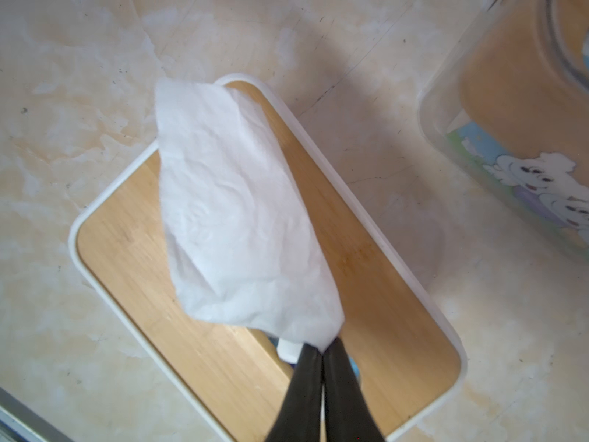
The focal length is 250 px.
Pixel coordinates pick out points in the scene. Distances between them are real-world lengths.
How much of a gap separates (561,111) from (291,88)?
0.478 ft

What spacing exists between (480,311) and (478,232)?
5.7 centimetres

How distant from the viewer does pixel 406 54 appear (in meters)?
0.162

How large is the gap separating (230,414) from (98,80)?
0.725 feet

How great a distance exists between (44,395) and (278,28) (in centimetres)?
31.9

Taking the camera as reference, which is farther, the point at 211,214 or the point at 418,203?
the point at 418,203

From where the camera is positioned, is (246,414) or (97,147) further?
(97,147)

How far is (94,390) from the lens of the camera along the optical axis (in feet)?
0.711

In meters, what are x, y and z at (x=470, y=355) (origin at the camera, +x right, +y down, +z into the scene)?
(0.136, 0.097, 0.178)

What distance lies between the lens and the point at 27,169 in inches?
8.02

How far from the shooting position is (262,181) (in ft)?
0.238

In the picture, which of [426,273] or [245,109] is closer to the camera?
[245,109]

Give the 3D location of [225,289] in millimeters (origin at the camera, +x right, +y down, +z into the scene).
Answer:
(-20, 19, 75)

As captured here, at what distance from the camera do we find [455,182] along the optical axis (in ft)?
0.545

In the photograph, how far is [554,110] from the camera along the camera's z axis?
0.081 m

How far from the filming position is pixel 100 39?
7.37 inches

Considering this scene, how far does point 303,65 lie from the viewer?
0.171 meters

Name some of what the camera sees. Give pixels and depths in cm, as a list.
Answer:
- box (129, 245): 12.4 cm
